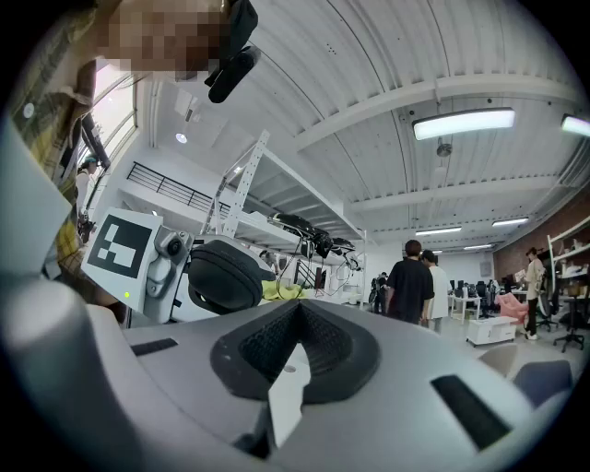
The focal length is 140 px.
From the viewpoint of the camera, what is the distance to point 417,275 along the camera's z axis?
1.15m

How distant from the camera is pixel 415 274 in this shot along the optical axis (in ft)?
3.83

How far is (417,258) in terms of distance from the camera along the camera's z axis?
131.7 centimetres

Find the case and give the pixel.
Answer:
[225, 274]

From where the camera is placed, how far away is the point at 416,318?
3.337 feet
